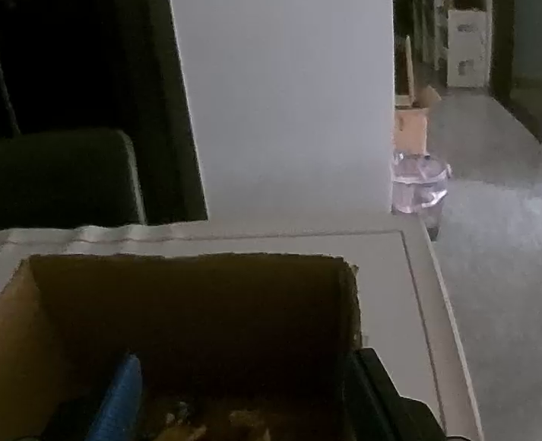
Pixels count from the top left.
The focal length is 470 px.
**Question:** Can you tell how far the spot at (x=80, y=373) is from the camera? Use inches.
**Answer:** 14.7 inches

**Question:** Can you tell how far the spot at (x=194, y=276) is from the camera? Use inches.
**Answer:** 11.8 inches

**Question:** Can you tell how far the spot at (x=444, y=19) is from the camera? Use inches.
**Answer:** 121.0 inches

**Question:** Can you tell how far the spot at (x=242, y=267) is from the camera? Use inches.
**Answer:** 11.5 inches

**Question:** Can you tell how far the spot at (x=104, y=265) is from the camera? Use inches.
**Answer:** 12.0 inches

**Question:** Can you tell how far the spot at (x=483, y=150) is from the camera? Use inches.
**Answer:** 92.4 inches

